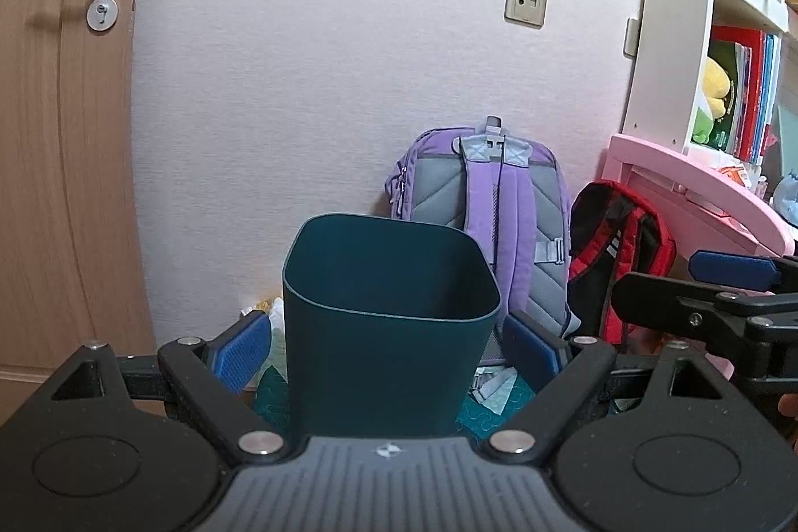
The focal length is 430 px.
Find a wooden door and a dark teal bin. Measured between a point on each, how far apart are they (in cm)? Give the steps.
Wooden door: pixel (31, 119), depth ≈ 49.8 cm
Dark teal bin: pixel (386, 324), depth ≈ 36.6 cm
Difference in the image plane ≈ 62.3 cm
Depth difference = 49.8 - 36.6 = 13.2 cm
Distance = sqrt(difference in the image plane^2 + depth difference^2) = sqrt(62.3^2 + 13.2^2) = 63.7 cm
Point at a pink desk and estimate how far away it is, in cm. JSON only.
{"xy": [695, 187], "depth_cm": 58.7}
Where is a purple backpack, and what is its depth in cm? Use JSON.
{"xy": [497, 199], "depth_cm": 72.3}
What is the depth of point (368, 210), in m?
0.839
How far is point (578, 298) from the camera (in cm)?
75.9
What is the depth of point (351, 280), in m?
0.595
